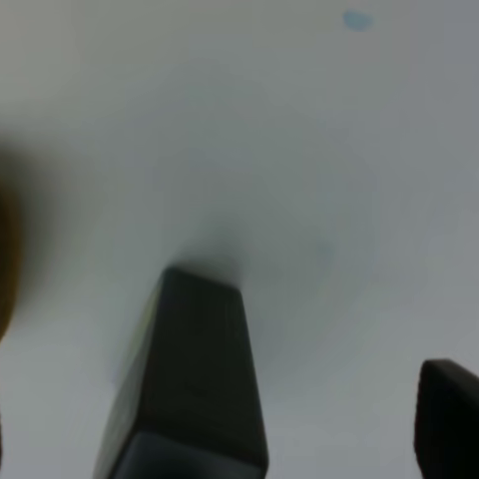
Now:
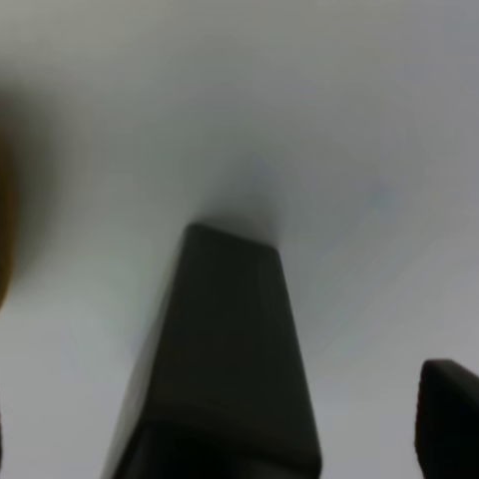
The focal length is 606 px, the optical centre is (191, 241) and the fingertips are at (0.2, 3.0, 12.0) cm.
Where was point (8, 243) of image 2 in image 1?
[15, 283]
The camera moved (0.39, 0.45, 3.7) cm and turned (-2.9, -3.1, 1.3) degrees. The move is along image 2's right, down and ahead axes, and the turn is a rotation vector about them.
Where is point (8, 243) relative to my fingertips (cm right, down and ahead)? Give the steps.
In image 1: (15, 283)
Lens distortion: small
Corrected for the turn = (15, 283) rotated by (2.9, 3.1, -1.3) degrees = (51, 255)
Disparity in x = 51 - 8 = 43 px
Pixels from centre = 51 - 191 = -140 px
Depth = (focal length × move right - pixels from centre × move ahead) / disparity = (606 × 0.39 - (-140) × 3.7) / 43 = (236.34 - (-518)) / 43 = 754.34 / 43 = 17.5 cm
Right of the camera = (x - centre x) × depth / focal length = (8 - 191) × 17.5 / 606 = -5.3 cm
Down from the camera = (y - centre y) × depth / focal length = (243 - 241) × 17.5 / 606 = 0.1 cm
Offset = (right, down, depth) - fingertips = (-5.3, 0.1, 17.5) - (0.2, 3.0, 12.0) = (-5.5, -2.9, 5.5) cm
Would the fingertips close on that exact spot? no
